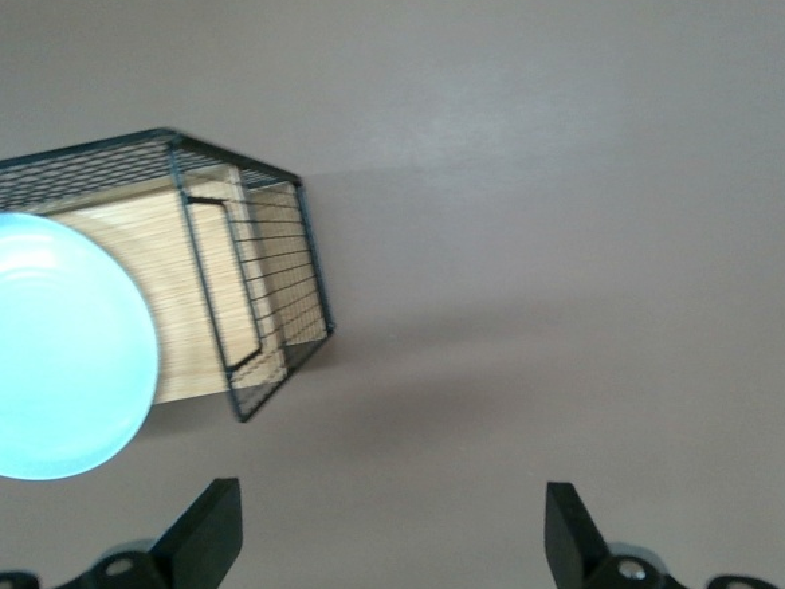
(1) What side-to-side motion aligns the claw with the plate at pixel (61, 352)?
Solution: Maybe 25.3 cm to the left.
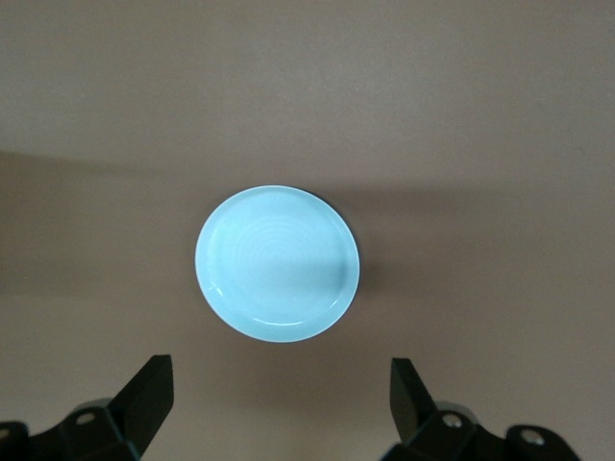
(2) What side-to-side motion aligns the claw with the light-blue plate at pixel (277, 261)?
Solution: Maybe 2.4 cm to the left.
